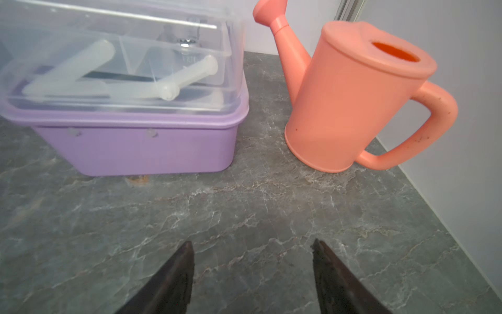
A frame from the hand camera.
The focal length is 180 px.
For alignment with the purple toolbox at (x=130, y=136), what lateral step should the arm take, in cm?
left by 9.1 cm
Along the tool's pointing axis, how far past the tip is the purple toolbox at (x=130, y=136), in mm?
59 mm
